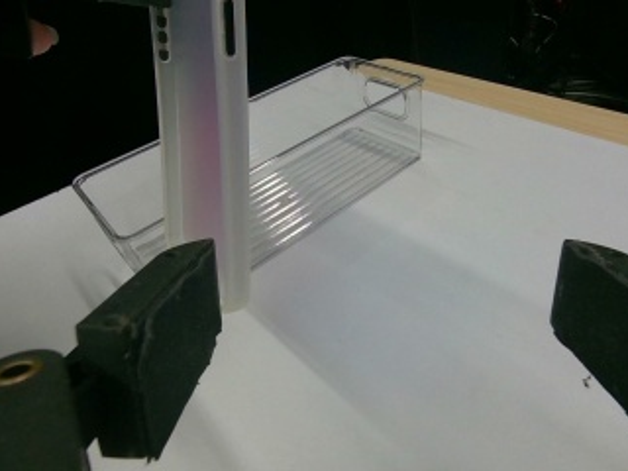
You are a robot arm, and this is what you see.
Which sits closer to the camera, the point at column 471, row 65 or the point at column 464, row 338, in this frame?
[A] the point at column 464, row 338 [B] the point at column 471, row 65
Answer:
[A] the point at column 464, row 338
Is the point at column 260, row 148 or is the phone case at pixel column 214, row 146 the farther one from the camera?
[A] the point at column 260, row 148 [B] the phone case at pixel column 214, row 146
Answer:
[A] the point at column 260, row 148
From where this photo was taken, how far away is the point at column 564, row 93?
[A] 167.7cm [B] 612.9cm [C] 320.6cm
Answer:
[A] 167.7cm
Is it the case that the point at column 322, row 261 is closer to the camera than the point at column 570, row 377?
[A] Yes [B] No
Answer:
[B] No
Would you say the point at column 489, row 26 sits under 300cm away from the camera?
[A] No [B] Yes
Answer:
[B] Yes
